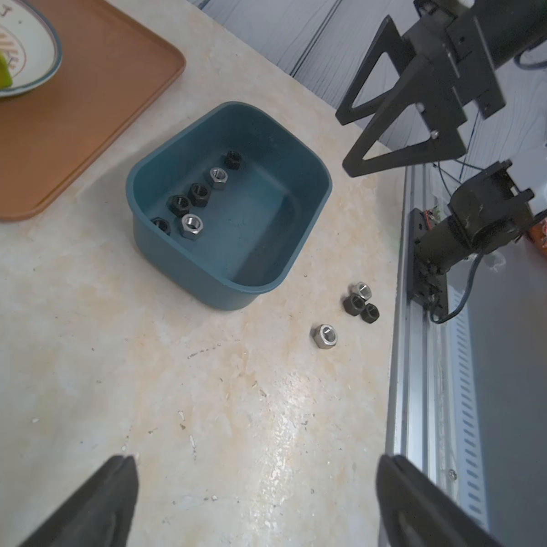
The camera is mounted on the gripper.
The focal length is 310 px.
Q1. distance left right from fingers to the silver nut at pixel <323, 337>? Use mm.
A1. Right: 83 mm.

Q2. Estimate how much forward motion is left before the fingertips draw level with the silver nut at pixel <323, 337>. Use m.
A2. ~0.213 m.

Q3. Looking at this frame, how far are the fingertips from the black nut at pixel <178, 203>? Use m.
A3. ~0.298 m.

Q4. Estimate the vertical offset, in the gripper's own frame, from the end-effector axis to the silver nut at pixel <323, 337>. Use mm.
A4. Down: 106 mm.

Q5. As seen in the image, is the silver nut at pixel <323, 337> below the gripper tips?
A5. No.

